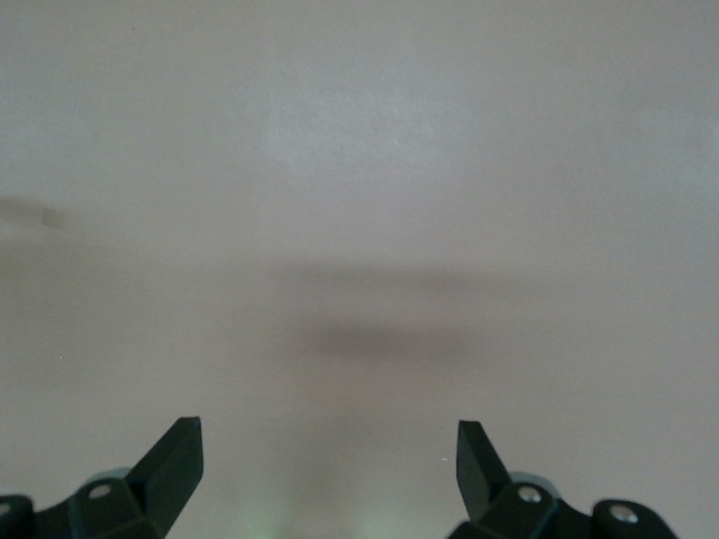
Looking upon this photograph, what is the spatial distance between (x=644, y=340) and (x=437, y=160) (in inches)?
14.58

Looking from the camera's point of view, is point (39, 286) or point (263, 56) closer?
point (263, 56)

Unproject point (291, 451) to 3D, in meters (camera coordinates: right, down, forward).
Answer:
(-0.102, 0.261, 0.624)

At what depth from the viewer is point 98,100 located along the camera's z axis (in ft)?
1.766

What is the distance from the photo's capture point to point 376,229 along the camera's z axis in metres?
0.561

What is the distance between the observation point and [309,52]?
0.522m

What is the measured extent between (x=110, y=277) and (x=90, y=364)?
0.132 m

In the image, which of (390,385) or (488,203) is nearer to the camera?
(488,203)

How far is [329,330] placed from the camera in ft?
1.928

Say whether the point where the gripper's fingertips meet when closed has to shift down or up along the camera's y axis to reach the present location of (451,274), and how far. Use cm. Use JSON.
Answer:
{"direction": "up", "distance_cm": 5.5}

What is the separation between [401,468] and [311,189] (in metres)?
0.414

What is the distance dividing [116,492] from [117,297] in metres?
0.553

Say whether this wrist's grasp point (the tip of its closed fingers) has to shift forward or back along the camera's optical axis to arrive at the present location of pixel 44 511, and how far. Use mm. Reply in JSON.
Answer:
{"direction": "back", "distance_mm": 58}

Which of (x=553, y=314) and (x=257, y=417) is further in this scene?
(x=257, y=417)

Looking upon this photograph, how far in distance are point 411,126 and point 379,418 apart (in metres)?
0.395

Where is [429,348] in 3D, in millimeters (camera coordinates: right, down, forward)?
(91, 105, 589)

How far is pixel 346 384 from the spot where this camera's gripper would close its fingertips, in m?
0.449

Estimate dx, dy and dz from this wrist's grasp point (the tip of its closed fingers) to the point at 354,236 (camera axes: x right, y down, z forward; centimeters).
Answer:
(0.0, -10.5, 39.9)

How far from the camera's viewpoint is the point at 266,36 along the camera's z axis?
519 millimetres

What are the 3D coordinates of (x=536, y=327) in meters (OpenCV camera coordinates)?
(0.233, 0.075, 0.580)

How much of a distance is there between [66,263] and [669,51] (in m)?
0.804

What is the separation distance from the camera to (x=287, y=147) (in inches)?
21.41

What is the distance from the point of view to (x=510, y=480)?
118 millimetres

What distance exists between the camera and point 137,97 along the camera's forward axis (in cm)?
53.7

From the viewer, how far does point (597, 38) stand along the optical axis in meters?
0.510
